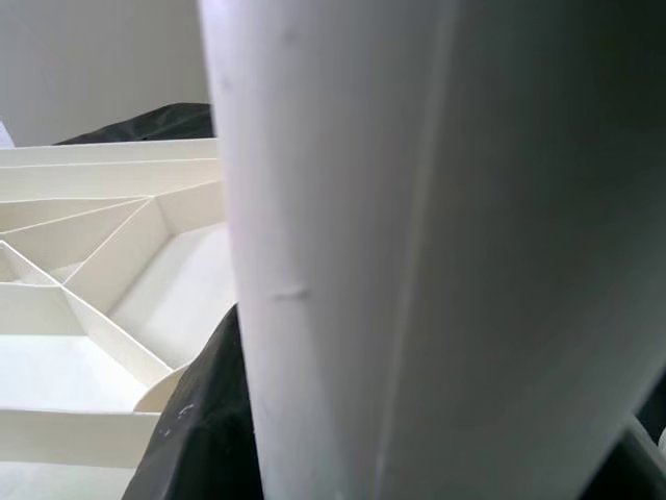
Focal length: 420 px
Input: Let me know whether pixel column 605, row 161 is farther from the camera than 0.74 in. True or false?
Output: true
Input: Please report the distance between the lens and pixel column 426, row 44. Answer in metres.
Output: roughly 0.039 m
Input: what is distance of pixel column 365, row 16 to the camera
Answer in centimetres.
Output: roughly 3.8 cm
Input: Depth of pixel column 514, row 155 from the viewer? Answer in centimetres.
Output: roughly 4.2 cm
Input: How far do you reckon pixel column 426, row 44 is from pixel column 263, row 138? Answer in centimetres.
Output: roughly 2.0 cm
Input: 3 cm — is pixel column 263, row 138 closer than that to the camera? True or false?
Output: false
